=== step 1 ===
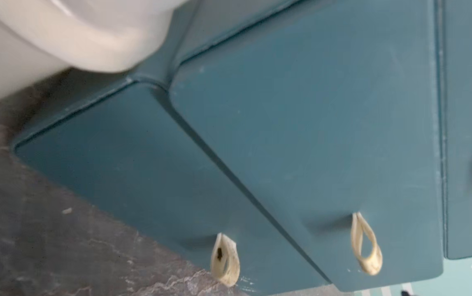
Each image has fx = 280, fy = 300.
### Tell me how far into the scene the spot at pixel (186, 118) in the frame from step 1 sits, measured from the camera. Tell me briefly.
The depth is 0.088 m.

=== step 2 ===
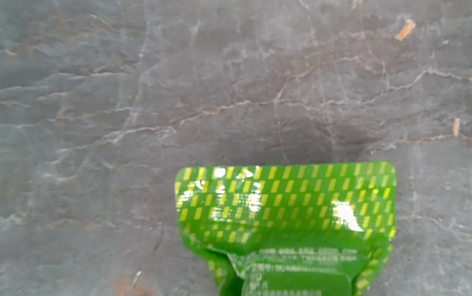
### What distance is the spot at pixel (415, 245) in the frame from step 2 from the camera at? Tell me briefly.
Close to 0.091 m.

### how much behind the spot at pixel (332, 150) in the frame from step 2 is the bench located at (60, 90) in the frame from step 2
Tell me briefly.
About 0.022 m.

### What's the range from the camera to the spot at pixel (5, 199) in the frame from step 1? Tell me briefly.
About 0.116 m from the camera.

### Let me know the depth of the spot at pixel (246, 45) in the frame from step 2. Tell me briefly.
0.108 m or so.

